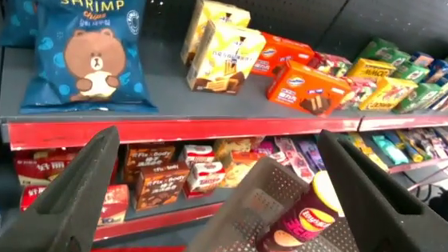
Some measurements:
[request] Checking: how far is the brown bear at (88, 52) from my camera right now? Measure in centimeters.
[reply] The camera is 35.2cm from the brown bear at (88, 52).
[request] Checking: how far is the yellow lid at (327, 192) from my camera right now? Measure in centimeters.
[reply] The camera is 35.7cm from the yellow lid at (327, 192).
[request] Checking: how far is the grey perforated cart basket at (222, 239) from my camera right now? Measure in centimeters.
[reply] The camera is 47.2cm from the grey perforated cart basket at (222, 239).
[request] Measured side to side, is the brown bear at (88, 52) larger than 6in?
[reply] Nope
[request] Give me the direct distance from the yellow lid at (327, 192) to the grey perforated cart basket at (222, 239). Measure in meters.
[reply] Around 0.205m.
